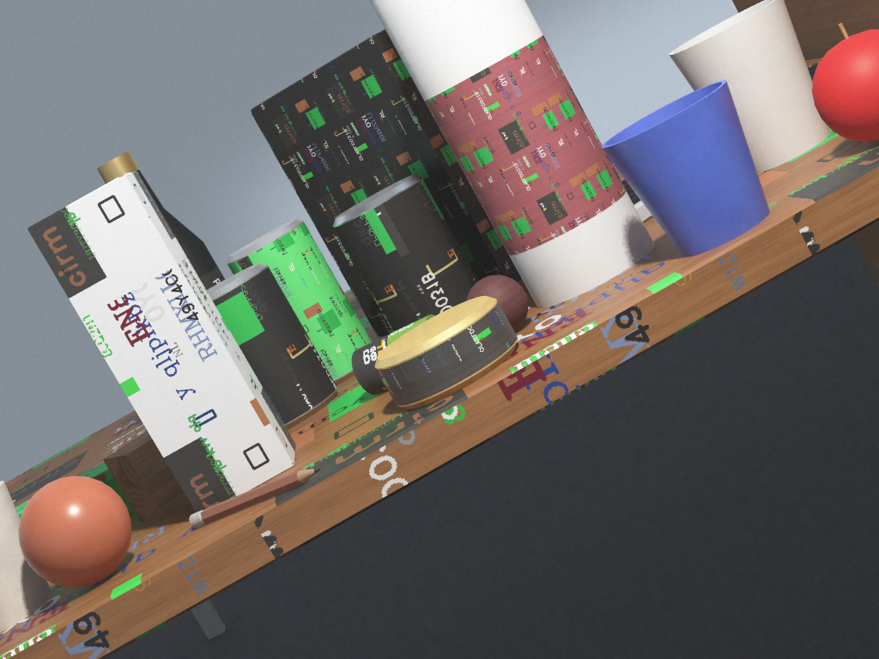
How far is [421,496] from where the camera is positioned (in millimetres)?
4603

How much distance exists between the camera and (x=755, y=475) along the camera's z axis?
10.878ft

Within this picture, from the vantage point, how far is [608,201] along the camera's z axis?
1.032 meters

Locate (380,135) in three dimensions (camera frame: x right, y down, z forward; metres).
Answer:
(-0.045, -0.147, 1.222)

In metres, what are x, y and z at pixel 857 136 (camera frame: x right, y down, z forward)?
(0.253, -0.117, 0.979)

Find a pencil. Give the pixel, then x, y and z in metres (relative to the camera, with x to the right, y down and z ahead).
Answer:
(251, 497), at (-0.110, 0.098, 0.945)

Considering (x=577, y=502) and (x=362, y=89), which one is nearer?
(x=362, y=89)

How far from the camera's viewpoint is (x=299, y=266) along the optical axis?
119.5 centimetres

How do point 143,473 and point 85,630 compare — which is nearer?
point 85,630

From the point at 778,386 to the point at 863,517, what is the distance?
3.286ft

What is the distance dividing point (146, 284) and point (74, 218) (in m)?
0.058

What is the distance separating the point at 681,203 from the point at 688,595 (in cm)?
207.2

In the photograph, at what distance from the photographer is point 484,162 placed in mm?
1028

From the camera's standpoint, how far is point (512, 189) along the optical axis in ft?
3.365

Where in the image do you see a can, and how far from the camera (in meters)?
[446,353], 0.942 meters

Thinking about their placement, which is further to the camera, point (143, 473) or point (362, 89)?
point (362, 89)

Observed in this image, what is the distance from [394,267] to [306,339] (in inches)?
3.20

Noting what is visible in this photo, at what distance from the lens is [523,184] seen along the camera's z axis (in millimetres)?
1022

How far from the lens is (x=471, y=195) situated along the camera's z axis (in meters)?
1.208
